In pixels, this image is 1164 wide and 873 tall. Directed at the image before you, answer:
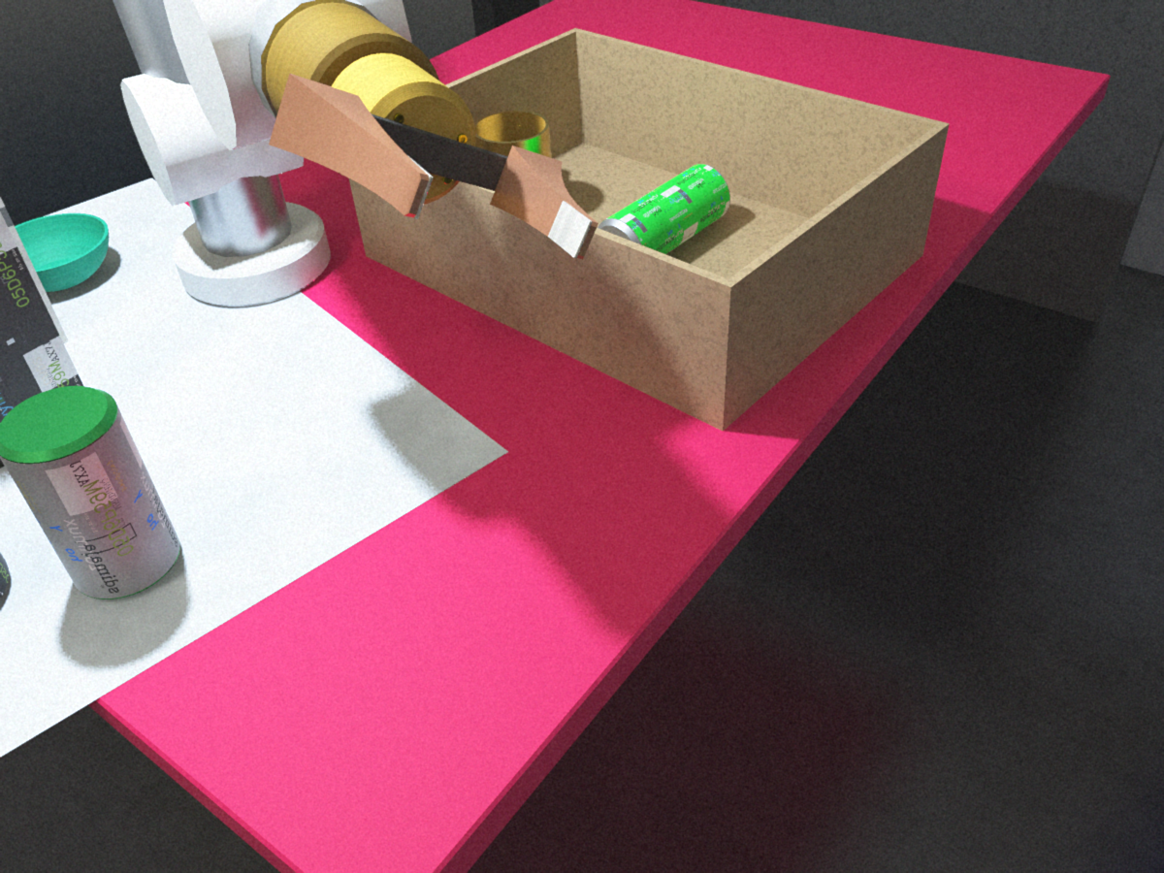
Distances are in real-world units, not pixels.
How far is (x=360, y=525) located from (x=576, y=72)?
0.583 metres

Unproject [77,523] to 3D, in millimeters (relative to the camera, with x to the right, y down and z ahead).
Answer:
(-288, 49, 566)

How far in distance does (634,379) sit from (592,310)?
6.0cm

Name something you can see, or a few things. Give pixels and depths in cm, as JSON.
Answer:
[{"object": "can", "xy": [89, 490], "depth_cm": 55.6}]

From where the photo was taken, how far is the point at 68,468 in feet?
1.778

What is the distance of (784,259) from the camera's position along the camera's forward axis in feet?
2.190

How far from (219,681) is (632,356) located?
1.164 ft

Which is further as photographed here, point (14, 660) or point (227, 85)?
point (14, 660)

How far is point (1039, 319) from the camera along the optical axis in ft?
6.250

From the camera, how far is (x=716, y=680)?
1.325 meters

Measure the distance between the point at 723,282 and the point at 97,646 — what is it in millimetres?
439

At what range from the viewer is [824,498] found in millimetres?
1572

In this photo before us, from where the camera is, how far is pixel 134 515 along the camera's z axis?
586 millimetres

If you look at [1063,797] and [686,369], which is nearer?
[686,369]

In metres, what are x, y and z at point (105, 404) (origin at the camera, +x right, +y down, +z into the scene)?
(-0.270, -0.018, 0.563)

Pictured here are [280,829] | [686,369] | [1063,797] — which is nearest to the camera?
[280,829]

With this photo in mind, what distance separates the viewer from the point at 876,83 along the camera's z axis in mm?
1156

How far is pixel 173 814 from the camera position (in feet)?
3.994
